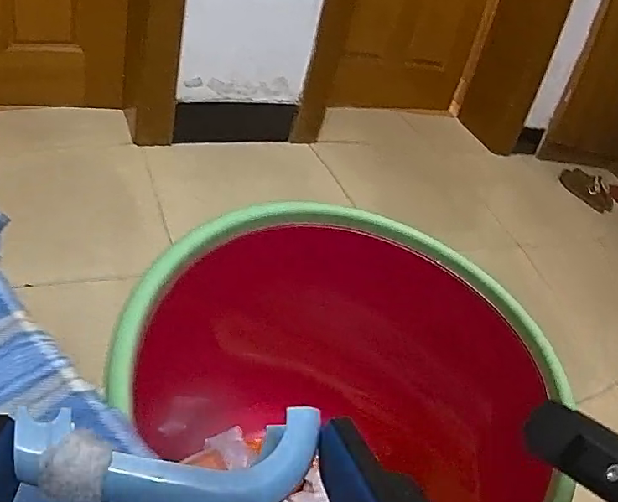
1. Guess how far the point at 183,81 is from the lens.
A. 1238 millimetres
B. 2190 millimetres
A
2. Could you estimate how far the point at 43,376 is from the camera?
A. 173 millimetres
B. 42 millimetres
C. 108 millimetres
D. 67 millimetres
A
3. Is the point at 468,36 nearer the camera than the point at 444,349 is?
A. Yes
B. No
B
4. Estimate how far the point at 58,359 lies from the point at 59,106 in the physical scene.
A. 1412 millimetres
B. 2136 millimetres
A
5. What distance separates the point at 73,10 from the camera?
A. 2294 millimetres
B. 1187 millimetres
B
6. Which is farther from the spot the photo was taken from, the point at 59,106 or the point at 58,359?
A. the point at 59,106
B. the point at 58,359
A
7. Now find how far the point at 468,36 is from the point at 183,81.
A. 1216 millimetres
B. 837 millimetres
A
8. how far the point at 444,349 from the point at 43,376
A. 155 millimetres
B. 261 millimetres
B
